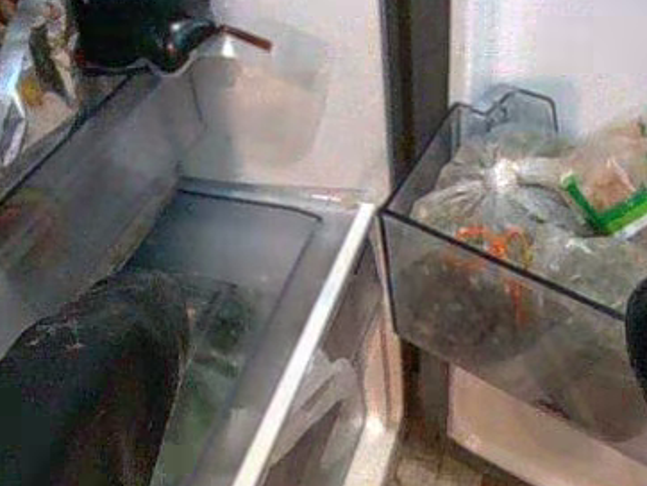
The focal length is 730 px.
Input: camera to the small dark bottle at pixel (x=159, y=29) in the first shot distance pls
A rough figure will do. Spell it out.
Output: fifteen inches
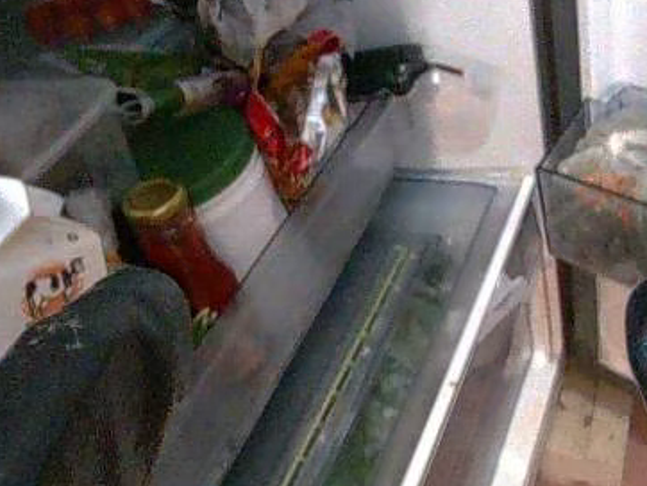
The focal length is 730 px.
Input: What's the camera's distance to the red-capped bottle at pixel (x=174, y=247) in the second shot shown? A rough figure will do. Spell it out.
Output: nineteen inches
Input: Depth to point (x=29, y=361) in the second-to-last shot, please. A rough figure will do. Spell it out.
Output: three inches
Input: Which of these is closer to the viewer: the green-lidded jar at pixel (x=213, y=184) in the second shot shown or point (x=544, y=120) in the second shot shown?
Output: the green-lidded jar at pixel (x=213, y=184) in the second shot shown
